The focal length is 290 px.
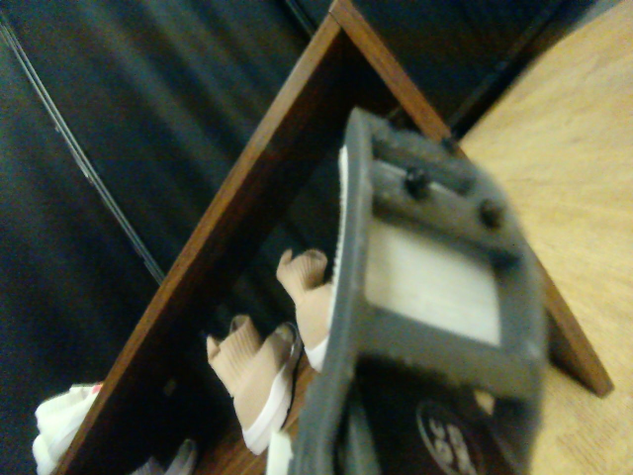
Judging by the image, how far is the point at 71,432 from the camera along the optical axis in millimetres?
312

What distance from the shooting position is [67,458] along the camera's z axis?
11.14 inches

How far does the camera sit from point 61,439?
31.1 cm
